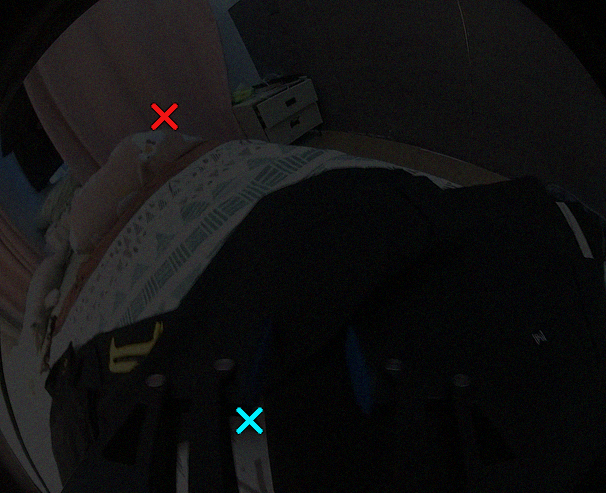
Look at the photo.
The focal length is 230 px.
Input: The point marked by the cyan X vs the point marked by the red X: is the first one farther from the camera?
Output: No
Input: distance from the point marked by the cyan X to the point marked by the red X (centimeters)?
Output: 143.6 centimetres
